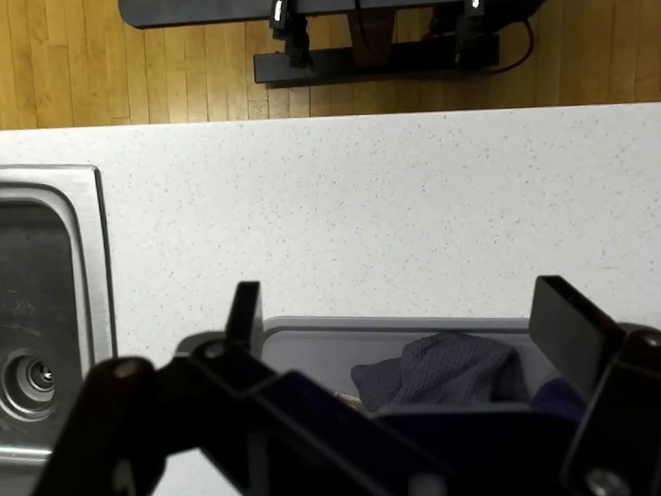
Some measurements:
How far is the navy towel @ 559,399 from where the picture was taken?
=> 52.8 cm
depth of the grey towel @ 454,369
=> 50.4 cm
Camera distance of the point at 299,368?
=> 56.3 cm
Please compare the point at 379,344 and the point at 65,64 and say which is nearer to the camera.
=> the point at 379,344
how far is the navy towel @ 559,399 from the grey towel @ 454,369 in real life
=> 11.9 cm
what is distance between the point at 68,331 and the point at 299,368
=> 39.4 cm
Which object, the point at 68,331 or the point at 573,176, has more distance to the camera?
=> the point at 68,331
How far is the point at 301,246 from me, looking through this camera?
=> 54.6 cm
